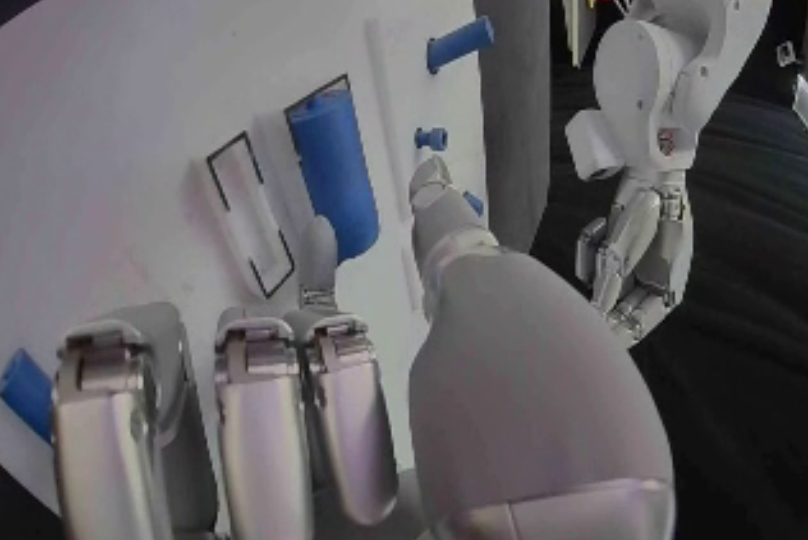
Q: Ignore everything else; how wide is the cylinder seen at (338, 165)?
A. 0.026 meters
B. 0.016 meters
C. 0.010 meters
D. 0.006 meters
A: A.
